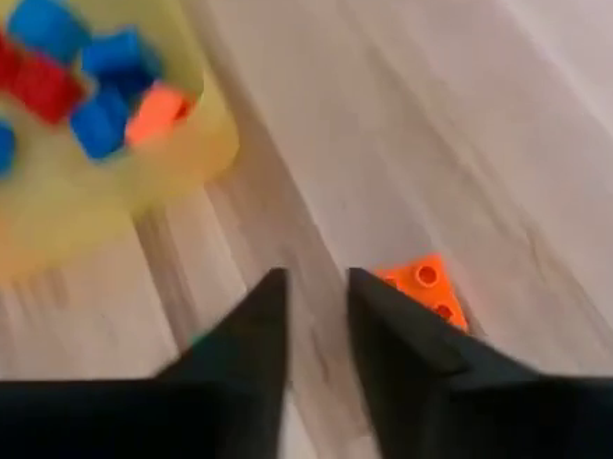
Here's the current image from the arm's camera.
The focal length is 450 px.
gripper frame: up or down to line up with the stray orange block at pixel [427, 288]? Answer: Down
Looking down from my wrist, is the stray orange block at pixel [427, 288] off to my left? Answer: No
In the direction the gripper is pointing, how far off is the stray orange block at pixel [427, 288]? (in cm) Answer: 6.8 cm
